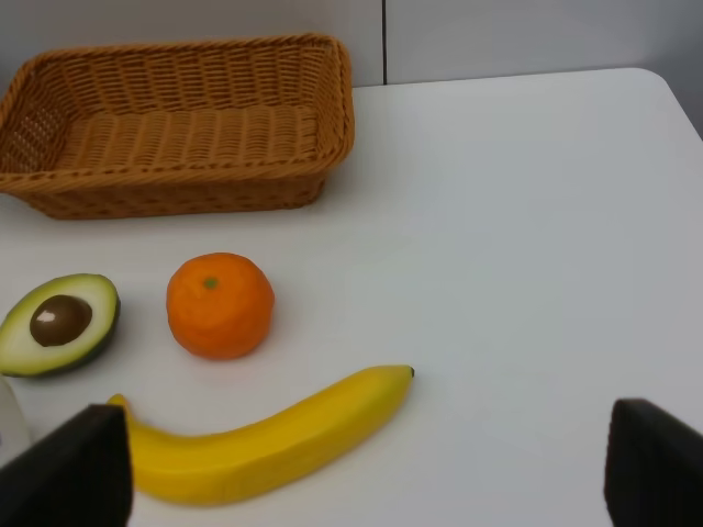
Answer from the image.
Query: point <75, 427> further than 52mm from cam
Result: Yep.
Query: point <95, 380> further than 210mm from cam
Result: Yep.
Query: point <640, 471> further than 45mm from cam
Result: Yep.
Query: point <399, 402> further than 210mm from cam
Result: Yep.
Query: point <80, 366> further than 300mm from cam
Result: Yep.
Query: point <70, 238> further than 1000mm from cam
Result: Nope.
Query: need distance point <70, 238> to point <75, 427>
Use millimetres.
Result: 485mm.
